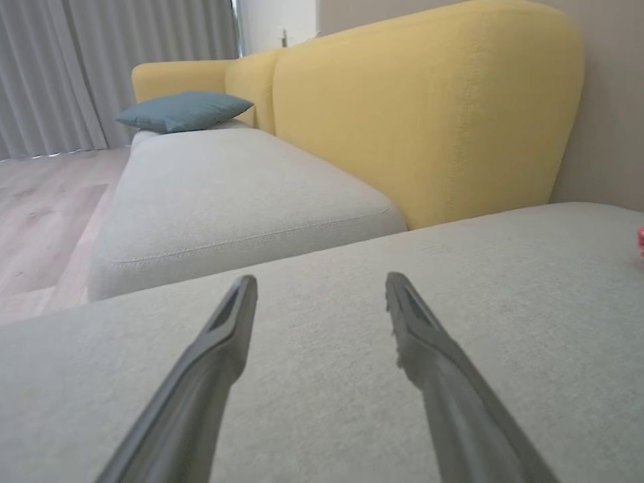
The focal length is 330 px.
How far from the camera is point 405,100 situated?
0.642 metres

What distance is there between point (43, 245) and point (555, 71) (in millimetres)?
1695

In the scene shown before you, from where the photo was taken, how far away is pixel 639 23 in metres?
0.532

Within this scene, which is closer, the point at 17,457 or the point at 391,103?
the point at 17,457

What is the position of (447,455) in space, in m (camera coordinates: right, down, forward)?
(0.025, 0.042, 0.062)

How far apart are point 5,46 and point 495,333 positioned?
3880 millimetres

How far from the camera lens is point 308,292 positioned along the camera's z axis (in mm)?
306

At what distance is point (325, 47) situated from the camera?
97.8 centimetres

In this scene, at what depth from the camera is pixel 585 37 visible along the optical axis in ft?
1.989

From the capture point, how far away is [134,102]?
3013mm

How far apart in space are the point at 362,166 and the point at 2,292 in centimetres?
116.2

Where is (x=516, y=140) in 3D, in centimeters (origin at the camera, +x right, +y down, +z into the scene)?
(34.1, -17.7, 57.8)

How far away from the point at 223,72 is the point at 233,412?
269.5 centimetres

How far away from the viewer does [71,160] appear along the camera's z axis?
266.5 centimetres

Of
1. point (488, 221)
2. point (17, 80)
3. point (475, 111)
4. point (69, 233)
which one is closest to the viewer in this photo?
point (488, 221)

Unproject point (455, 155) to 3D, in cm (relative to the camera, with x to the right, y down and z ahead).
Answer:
(23.3, -15.0, 57.6)

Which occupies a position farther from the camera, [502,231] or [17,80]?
[17,80]

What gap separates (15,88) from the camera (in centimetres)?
263.5

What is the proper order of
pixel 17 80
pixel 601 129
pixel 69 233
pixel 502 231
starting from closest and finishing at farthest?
pixel 502 231 → pixel 601 129 → pixel 69 233 → pixel 17 80

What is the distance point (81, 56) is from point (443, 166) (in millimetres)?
3472

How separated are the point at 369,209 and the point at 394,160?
150mm

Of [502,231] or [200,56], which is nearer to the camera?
[502,231]

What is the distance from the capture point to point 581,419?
18.1cm
